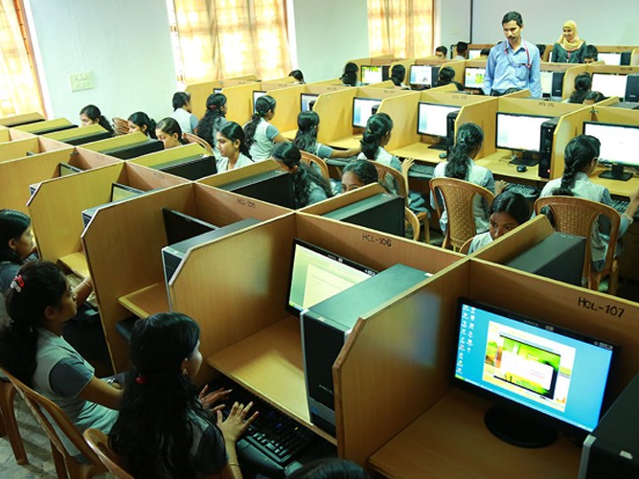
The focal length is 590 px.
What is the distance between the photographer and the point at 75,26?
6.10 metres

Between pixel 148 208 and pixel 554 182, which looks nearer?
pixel 148 208

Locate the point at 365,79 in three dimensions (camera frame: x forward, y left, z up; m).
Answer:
(8.19, -0.64, 2.23)

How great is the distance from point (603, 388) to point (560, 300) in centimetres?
23

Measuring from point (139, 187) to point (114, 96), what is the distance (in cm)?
392

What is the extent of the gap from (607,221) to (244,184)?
6.05 ft

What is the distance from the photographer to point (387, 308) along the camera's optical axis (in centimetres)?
141

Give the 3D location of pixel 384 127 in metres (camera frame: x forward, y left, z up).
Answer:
(3.90, -0.43, 0.74)

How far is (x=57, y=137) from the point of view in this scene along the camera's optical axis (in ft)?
13.2

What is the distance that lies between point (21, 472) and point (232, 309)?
1.22 metres

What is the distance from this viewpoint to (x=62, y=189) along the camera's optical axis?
9.67 feet

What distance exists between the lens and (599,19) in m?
9.49

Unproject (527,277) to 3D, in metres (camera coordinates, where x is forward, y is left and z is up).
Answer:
(1.56, -0.55, -0.10)

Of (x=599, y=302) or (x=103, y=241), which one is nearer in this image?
(x=599, y=302)

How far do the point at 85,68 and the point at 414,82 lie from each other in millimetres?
4138

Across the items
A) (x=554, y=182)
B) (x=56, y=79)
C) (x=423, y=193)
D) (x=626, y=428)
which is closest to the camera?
(x=626, y=428)

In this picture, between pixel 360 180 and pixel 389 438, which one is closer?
pixel 389 438

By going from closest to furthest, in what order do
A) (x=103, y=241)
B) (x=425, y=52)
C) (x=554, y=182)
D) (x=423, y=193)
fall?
(x=103, y=241), (x=554, y=182), (x=423, y=193), (x=425, y=52)

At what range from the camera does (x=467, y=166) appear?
358 cm

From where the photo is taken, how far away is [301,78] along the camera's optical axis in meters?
7.20

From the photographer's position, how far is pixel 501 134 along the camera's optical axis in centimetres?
443

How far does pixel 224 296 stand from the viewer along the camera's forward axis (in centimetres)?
203

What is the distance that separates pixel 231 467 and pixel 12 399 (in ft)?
3.90
